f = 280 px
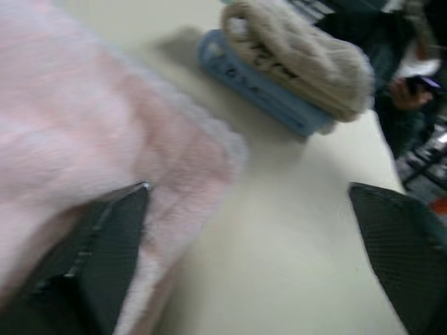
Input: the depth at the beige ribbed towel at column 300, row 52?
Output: 23.4 centimeters
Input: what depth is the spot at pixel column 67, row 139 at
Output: 8.6 centimeters
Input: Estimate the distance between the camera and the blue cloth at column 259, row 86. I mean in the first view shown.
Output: 27.0 centimeters
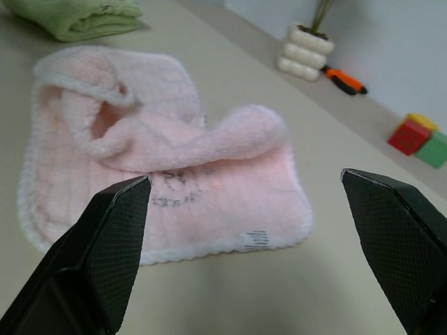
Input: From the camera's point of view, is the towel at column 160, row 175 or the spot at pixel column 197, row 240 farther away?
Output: The towel at column 160, row 175
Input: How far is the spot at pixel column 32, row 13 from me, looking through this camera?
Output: 35.1 centimeters
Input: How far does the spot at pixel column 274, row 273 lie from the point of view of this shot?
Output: 19.8 centimeters
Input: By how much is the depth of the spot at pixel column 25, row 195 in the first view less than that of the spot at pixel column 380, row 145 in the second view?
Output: 35.3 centimeters
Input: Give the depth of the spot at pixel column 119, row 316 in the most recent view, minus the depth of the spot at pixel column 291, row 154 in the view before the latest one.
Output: -18.3 centimeters
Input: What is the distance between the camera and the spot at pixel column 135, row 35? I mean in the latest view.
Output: 45.8 centimeters
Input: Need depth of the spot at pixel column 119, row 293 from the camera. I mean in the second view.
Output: 7.0 centimeters
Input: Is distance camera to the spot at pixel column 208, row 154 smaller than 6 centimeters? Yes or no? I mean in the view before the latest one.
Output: No
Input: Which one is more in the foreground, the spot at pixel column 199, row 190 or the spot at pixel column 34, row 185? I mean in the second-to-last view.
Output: The spot at pixel column 34, row 185
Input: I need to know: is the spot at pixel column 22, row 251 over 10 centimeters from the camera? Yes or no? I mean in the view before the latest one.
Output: No
